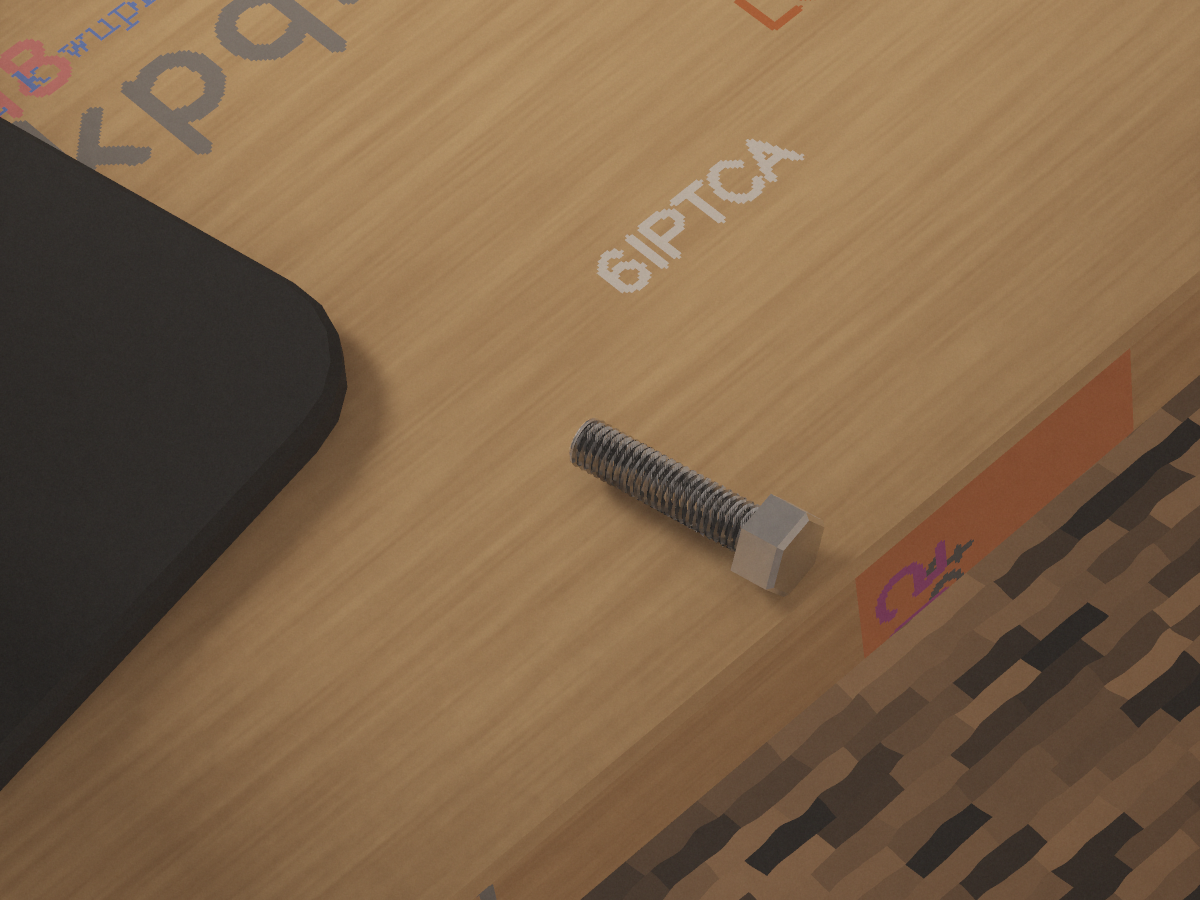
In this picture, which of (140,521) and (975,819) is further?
(975,819)

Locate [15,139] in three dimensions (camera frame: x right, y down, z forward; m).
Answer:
(-0.113, -0.060, 1.041)

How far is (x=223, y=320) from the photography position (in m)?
1.009

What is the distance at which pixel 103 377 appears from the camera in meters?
1.004

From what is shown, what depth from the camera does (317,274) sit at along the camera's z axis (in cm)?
102.6

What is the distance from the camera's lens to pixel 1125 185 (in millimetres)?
1018

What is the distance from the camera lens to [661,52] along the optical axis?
105.0 cm

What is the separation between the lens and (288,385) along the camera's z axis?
0.998 meters

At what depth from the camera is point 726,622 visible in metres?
0.969

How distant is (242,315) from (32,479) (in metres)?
0.052

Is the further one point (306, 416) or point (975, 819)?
point (975, 819)

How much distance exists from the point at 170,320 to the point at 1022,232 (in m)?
0.161

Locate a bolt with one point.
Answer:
(705, 506)

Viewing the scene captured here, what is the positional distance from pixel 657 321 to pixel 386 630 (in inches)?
3.28

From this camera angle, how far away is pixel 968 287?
3.307ft

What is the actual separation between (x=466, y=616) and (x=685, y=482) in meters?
0.047

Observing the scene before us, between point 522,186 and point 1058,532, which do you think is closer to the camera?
point 522,186

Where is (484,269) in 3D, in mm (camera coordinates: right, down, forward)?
(-22, -34, 1023)
